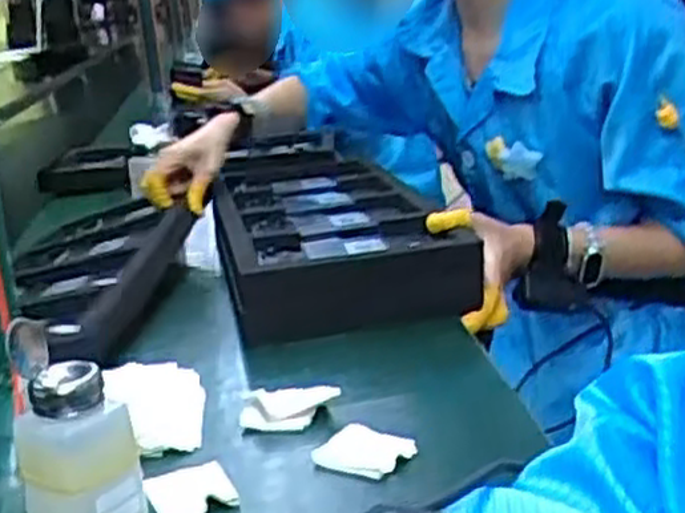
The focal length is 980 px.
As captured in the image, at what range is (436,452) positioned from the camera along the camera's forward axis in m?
0.613

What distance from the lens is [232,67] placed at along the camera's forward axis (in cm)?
210.5

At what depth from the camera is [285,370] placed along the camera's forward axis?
77.2 cm

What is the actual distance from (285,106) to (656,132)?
17.91 inches

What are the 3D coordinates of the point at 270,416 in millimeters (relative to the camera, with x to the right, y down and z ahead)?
(-50, 110, 672)

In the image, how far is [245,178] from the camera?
117.2 cm

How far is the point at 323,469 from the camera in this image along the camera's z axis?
2.002ft

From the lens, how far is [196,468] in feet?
1.990

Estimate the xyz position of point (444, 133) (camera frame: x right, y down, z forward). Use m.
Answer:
(0.107, -0.128, 1.018)

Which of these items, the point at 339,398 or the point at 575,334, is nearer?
the point at 339,398

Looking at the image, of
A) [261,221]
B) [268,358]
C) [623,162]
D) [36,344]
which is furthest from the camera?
[261,221]

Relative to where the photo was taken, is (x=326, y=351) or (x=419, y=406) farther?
(x=326, y=351)

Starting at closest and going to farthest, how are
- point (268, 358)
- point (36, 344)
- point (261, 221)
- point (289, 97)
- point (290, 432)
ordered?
point (36, 344) → point (290, 432) → point (268, 358) → point (261, 221) → point (289, 97)

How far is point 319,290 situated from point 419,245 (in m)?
0.098

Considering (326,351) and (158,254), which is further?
(158,254)

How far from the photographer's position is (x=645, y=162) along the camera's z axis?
0.890 metres

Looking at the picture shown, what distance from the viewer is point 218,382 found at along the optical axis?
0.750 m

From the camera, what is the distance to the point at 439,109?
1.001 meters

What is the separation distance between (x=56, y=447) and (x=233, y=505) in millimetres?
110

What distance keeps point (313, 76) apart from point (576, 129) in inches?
13.96

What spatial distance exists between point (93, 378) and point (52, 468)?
5.4cm

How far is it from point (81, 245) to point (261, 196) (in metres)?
0.200

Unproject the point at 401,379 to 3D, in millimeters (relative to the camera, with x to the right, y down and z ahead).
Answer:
(43, 91, 722)
